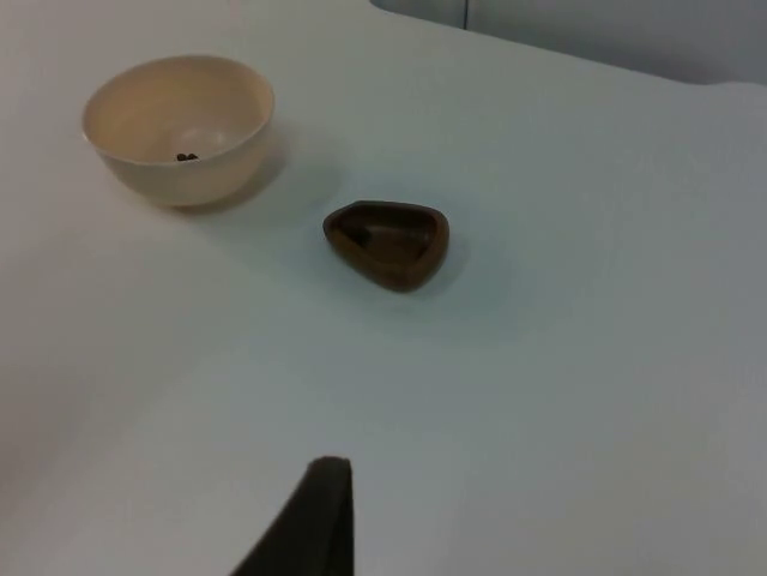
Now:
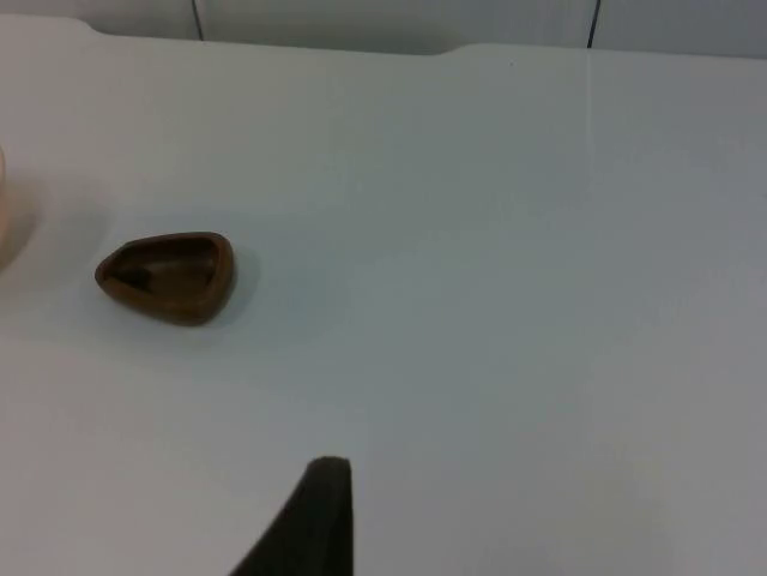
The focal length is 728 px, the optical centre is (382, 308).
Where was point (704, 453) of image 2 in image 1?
out of view
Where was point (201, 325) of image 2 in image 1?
[404, 293]
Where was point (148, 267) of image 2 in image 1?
[369, 227]
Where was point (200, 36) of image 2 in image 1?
[465, 26]
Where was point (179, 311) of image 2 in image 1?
[389, 274]
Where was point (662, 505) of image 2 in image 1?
out of view
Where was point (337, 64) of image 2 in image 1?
[592, 75]
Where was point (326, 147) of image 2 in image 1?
[562, 153]
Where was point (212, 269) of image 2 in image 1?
[427, 244]
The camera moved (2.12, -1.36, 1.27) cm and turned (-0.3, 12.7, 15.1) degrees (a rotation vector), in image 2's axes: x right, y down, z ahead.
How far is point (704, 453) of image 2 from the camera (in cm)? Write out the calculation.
In image 1: out of view, so can't triangulate
Estimated depth ≈ 42.5 cm
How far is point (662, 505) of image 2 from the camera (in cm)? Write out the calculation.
In image 1: out of view, so can't triangulate
Estimated depth ≈ 40.5 cm
